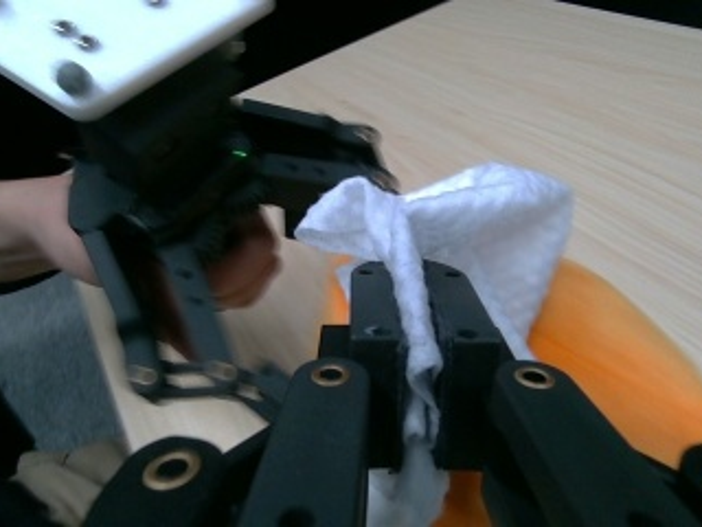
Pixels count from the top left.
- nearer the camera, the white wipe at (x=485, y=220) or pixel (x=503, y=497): pixel (x=503, y=497)
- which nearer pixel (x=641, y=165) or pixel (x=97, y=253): pixel (x=97, y=253)
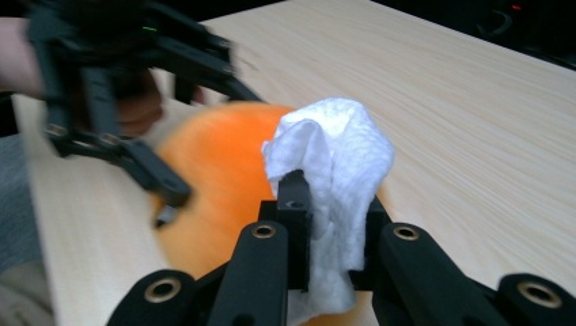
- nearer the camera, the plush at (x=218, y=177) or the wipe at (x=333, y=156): the wipe
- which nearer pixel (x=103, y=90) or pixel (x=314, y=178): pixel (x=314, y=178)
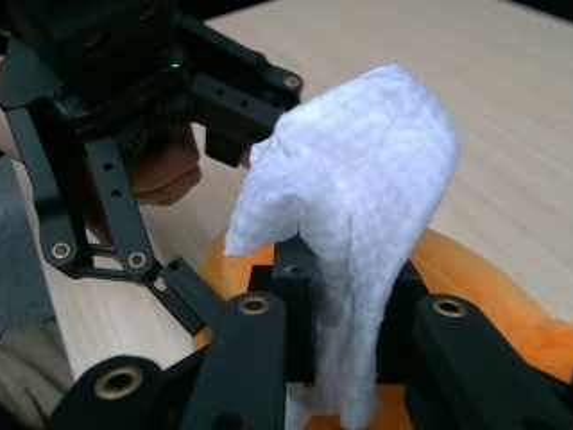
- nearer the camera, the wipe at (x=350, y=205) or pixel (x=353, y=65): the wipe at (x=350, y=205)
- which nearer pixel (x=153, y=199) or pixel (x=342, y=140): pixel (x=342, y=140)
